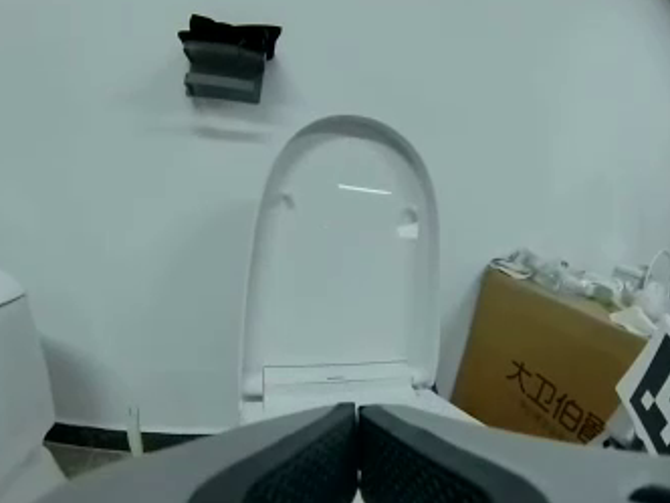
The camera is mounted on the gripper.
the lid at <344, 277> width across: 375 mm
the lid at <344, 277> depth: 591 mm
